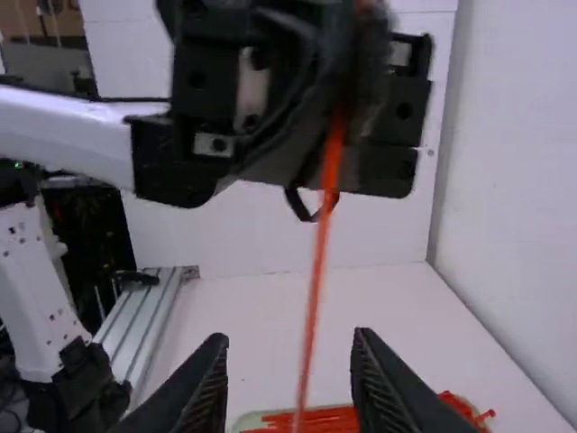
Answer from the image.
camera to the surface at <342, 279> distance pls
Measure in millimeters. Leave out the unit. 913
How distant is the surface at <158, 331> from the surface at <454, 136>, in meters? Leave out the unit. 0.787
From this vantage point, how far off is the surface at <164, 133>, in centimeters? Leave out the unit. 22.1
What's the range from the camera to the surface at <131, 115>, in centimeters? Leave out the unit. 23.7
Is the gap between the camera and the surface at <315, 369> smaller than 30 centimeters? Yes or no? no
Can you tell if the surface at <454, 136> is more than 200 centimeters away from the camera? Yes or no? no
